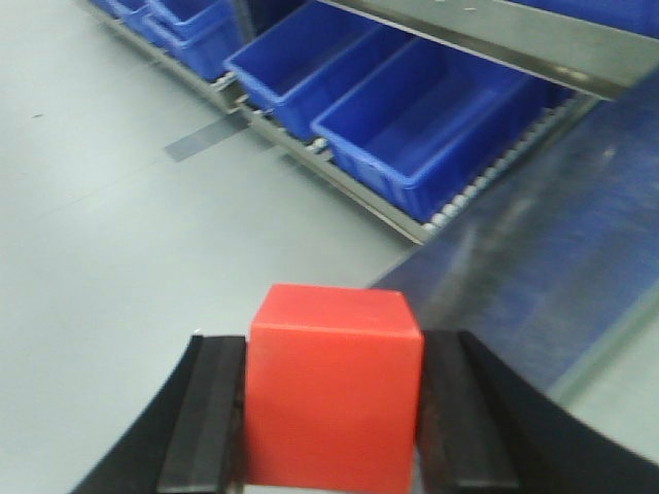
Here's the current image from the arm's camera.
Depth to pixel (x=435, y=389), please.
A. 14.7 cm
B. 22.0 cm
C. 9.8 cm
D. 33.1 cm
C.
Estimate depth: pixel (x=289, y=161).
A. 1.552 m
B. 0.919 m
A.
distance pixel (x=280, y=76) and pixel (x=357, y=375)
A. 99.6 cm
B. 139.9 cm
B.
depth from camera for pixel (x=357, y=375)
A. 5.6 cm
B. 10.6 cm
B.
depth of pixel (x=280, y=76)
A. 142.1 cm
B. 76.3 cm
A.
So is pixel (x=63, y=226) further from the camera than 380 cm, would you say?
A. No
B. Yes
A.
